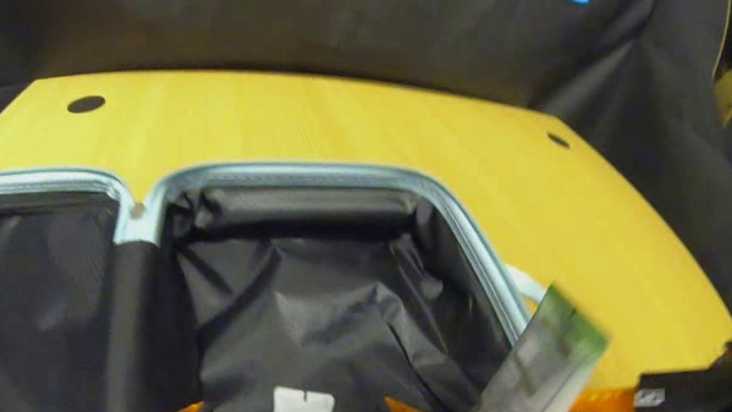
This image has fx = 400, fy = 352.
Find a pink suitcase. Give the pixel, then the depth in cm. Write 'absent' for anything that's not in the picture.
absent

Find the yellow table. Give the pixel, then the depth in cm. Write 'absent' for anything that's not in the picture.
column 302, row 122, 51.3 cm

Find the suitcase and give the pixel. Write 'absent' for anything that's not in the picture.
column 9, row 342

